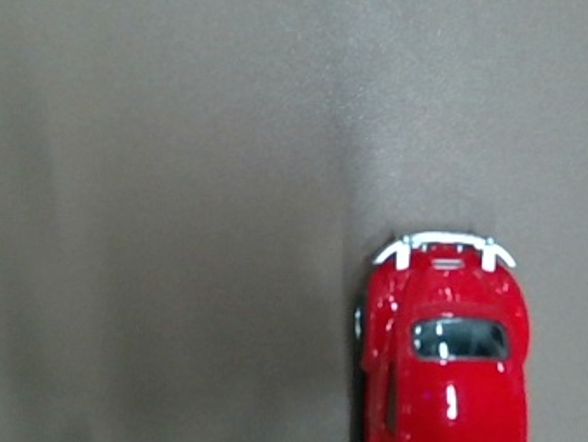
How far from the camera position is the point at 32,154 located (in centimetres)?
19.2

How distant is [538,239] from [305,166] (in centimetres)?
7.2

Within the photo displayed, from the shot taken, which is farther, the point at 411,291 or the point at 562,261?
the point at 562,261

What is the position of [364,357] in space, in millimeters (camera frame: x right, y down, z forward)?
(19, 37, 183)

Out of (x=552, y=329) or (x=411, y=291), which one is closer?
(x=411, y=291)

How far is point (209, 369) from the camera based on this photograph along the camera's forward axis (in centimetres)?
19.9

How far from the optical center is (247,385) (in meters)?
0.200

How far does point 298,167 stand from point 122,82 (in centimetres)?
5.5

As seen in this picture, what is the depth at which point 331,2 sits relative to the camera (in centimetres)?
19.1

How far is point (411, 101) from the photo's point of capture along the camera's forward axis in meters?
0.194

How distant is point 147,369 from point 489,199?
113mm

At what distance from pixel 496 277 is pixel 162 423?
0.106m

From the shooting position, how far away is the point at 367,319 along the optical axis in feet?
0.597

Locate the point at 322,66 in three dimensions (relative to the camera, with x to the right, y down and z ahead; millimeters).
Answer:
(8, -43, 192)

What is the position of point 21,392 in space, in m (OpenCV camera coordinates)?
(-0.081, 0.051, 0.198)

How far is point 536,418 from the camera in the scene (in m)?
0.203

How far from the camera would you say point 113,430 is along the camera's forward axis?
0.655ft

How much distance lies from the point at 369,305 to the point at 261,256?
0.116 feet

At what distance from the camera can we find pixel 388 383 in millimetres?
175

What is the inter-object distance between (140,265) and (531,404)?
4.92 inches
